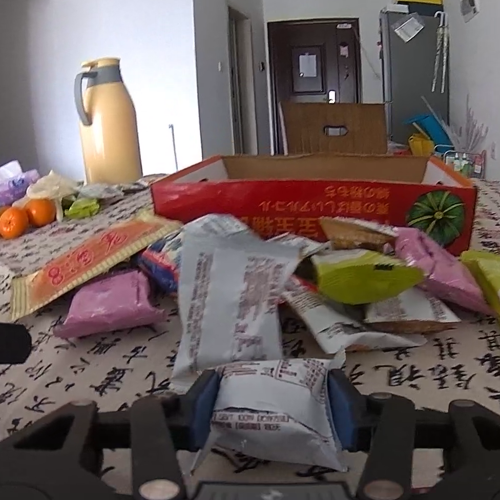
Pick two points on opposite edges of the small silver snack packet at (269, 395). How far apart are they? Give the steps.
Actual size ≈ 3.5 cm
Opposite edges: (269, 360), (271, 460)
Size in pixels = √((271 - 269)² + (460 - 360)²) = 100 px
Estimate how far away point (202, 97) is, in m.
2.76
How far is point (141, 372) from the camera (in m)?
0.21
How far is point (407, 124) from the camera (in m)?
2.75
